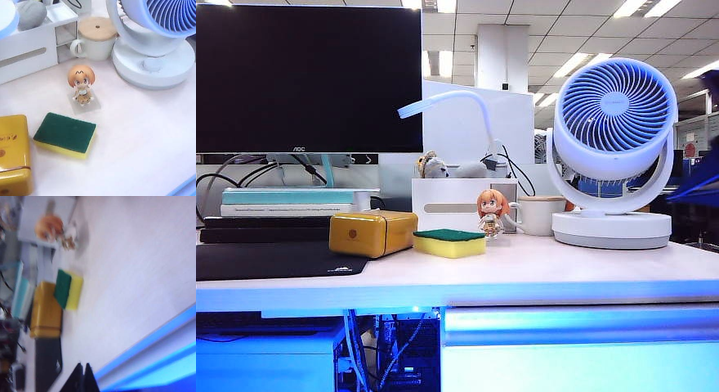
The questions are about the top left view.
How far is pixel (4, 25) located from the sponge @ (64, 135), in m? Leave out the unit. 0.233
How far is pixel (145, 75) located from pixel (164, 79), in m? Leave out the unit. 0.046
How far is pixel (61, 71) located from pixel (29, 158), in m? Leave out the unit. 0.293
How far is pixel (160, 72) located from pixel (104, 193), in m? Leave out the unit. 0.302
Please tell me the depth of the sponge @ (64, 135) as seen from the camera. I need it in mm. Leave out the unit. 526
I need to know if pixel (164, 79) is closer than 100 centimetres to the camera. Yes.
